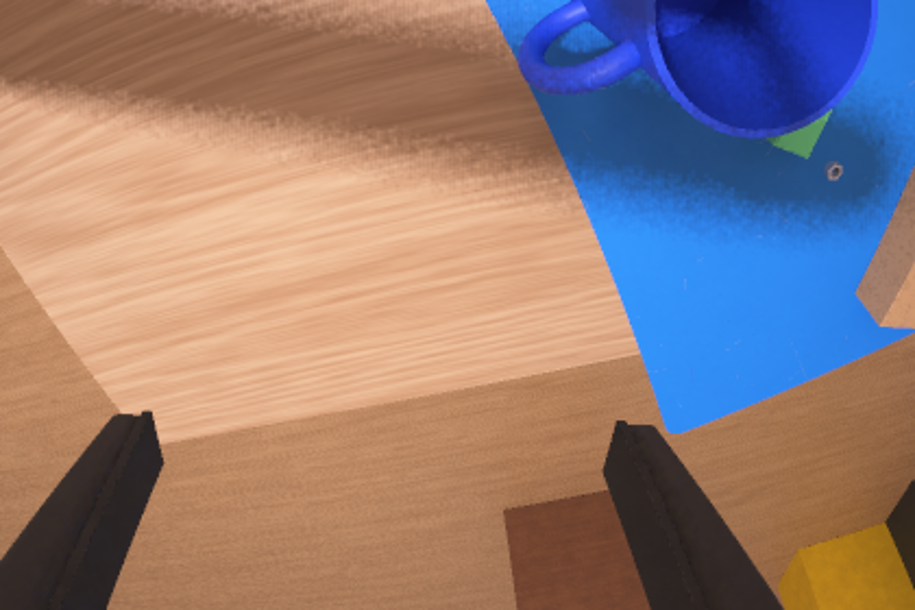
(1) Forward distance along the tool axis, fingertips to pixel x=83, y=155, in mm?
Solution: 222 millimeters
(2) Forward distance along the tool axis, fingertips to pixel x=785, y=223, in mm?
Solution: 239 millimeters
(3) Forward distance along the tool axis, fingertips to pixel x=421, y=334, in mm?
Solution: 254 millimeters
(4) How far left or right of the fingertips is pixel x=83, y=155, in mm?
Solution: left 155 millimeters
